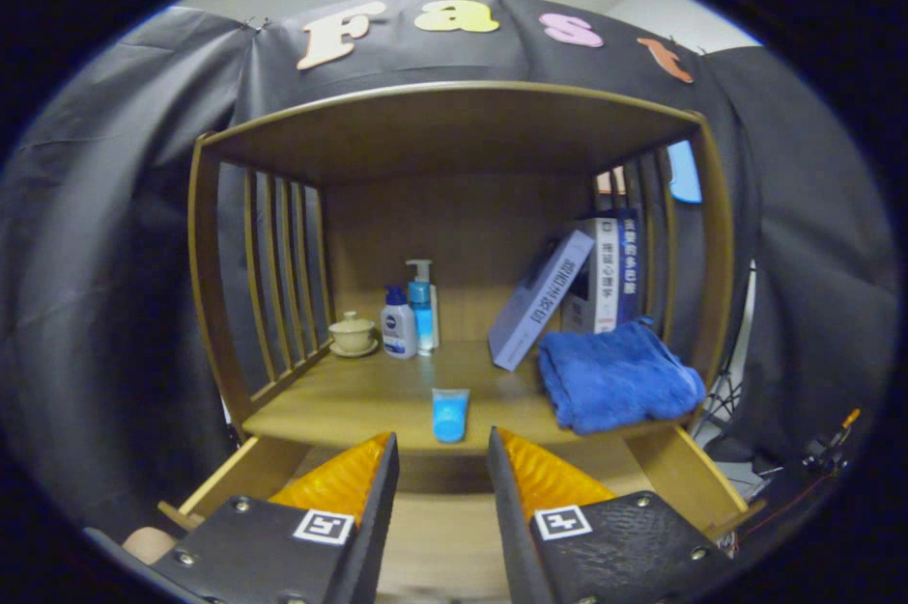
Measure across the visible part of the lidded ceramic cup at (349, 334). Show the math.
Actual span ≈ 8.8 cm
Edge pixels: (329, 334), (377, 334)
Span in pixels = 377 - 329 = 48 px
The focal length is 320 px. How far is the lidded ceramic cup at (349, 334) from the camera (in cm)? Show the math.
Distance = focal length × actual span / span in pixels = 320 × 8.8 / 48 = 58.7 cm
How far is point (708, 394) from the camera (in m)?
0.247
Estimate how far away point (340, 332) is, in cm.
54.2
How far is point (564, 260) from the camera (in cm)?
42.8
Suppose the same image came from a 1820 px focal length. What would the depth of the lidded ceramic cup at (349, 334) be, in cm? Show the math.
Distance = focal length × actual span / span in pixels = 1820 × 8.8 / 48 = 333.7 cm
